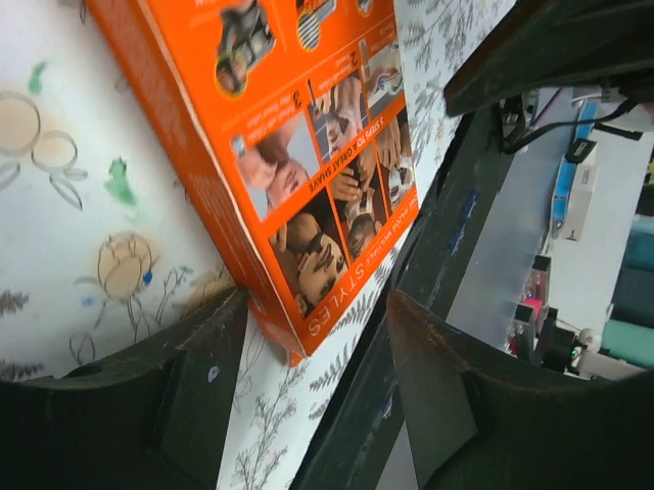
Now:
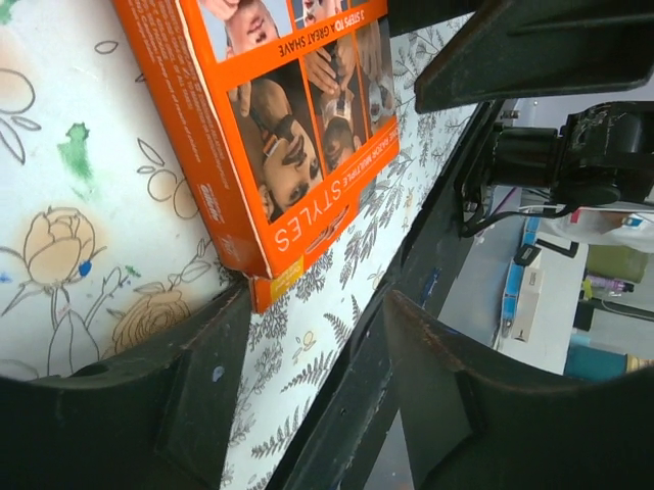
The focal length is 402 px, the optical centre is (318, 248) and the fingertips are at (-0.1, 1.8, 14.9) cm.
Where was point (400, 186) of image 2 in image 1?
[429, 120]
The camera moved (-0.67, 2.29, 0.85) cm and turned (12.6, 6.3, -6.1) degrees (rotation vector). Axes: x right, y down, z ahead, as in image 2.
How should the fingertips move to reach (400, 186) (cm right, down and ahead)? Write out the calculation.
Match in image 1: (429, 120)
Lens distortion: small
With the camera's turn undone = (429, 120) rotated by (-12.6, -6.3, 6.1) degrees = (387, 223)
Shift in y = 223 - 186 = 37 px
Pixels from centre = 223 - 248 = -25 px
Depth = (focal length * move down - pixels from centre * move ahead) / shift = (402 * 2.29 - (-25) * 0.85) / 37 = (920.58 - (-21.25)) / 37 = 941.83 / 37 = 25.5 cm
Right of the camera = (x - centre x) * depth / focal length = (400 - 318) * 25.5 / 402 = 5.2 cm
Down from the camera = (y - centre y) * depth / focal length = (186 - 248) * 25.5 / 402 = -3.9 cm
Offset = (right, down, depth) - fingertips = (5.2, -3.9, 25.5) - (-0.1, 1.8, 14.9) = (5.3, -5.7, 10.6) cm
Between the fingers? no
